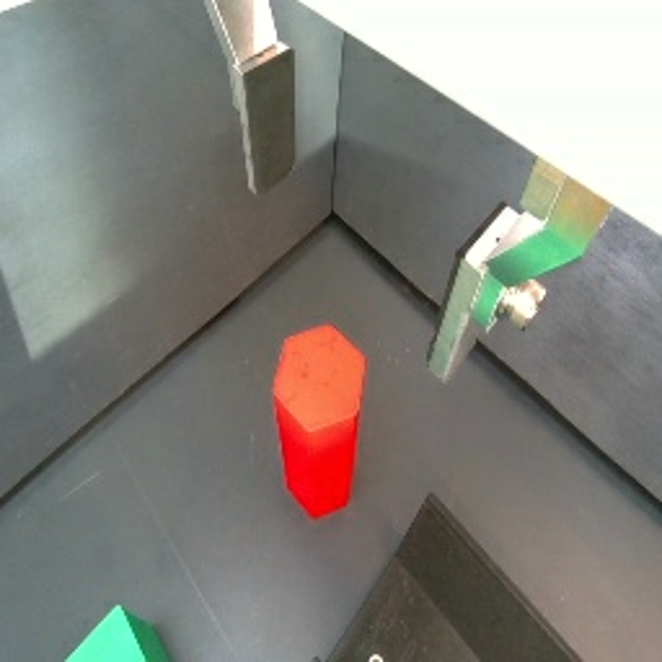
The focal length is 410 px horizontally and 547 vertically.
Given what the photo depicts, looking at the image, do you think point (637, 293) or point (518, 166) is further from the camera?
point (518, 166)

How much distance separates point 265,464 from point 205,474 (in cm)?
4.3

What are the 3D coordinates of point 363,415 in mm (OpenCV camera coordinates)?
(31, 47, 316)

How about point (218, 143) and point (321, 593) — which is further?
point (218, 143)

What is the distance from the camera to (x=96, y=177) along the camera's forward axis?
11.78 inches

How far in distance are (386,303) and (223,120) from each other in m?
0.19

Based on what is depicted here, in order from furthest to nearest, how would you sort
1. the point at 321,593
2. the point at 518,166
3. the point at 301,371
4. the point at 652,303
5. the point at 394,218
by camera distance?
the point at 394,218
the point at 518,166
the point at 652,303
the point at 321,593
the point at 301,371

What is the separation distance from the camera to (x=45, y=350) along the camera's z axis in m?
0.29

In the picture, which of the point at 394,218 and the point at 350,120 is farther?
the point at 350,120

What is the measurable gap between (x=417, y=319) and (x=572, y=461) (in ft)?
0.47

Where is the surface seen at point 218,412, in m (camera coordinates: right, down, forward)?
(-0.082, 0.046, 0.317)

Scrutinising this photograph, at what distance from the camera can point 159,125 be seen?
0.32 metres

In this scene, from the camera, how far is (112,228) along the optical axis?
1.004 ft

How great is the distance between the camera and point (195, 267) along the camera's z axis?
0.34 metres

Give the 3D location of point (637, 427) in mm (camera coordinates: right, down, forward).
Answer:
(221, 50, 282)

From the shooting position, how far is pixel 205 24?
336 mm

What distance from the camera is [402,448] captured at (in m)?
0.30

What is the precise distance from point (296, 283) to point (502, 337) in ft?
0.60

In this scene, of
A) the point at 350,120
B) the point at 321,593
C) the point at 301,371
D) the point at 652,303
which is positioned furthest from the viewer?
the point at 350,120

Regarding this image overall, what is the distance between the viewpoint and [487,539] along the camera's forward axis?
273 millimetres

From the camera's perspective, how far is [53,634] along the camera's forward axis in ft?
0.81

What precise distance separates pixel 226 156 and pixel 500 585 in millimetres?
314

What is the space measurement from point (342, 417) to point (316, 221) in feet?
0.75
